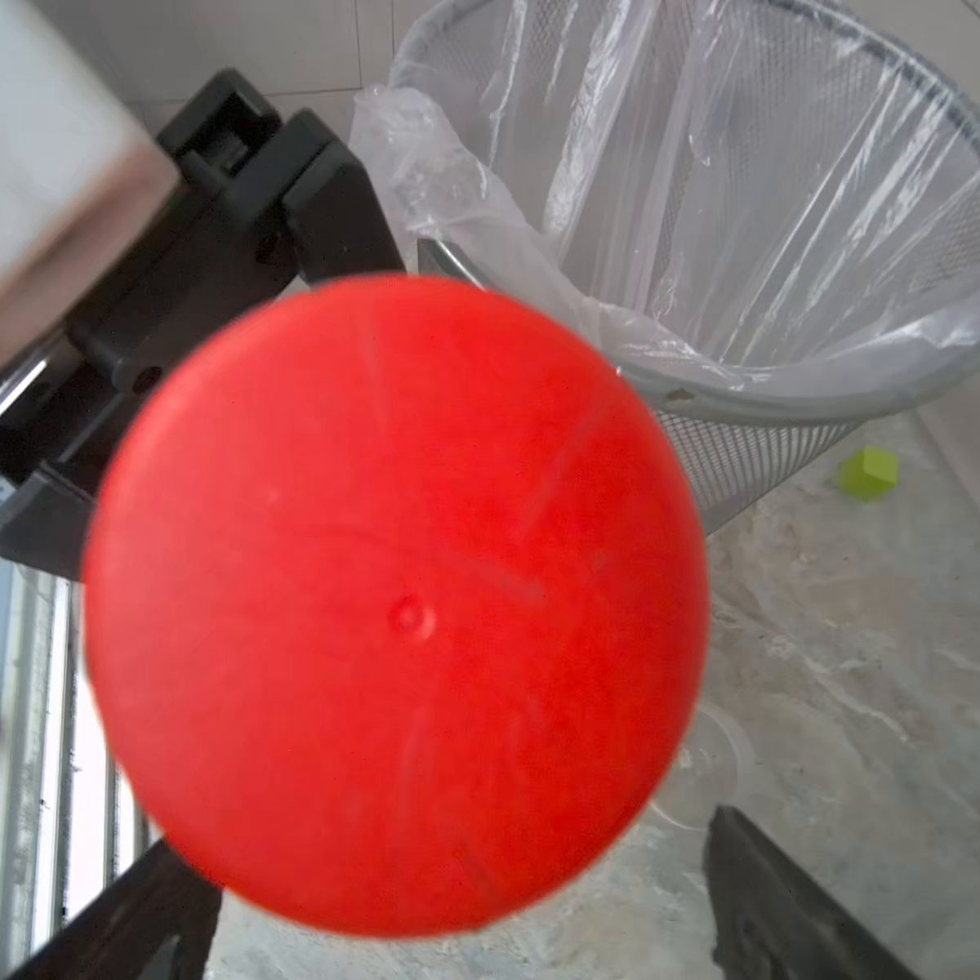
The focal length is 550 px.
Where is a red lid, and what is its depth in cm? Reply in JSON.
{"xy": [398, 556], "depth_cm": 5.2}
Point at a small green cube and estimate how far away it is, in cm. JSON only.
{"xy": [866, 474], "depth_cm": 47.7}
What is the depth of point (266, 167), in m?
0.122
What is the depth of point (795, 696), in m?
0.425
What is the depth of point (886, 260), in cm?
26.0
